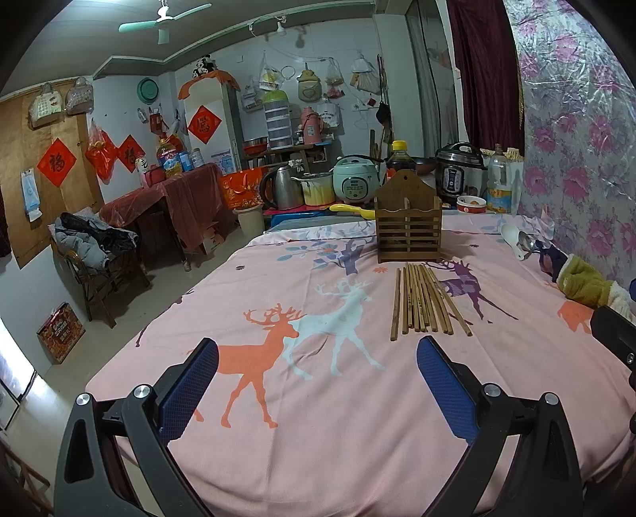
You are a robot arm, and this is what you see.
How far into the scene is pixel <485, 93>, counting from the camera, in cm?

71 centimeters

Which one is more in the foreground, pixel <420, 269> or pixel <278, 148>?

Pixel <420, 269>

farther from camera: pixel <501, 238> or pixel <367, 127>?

Pixel <367, 127>

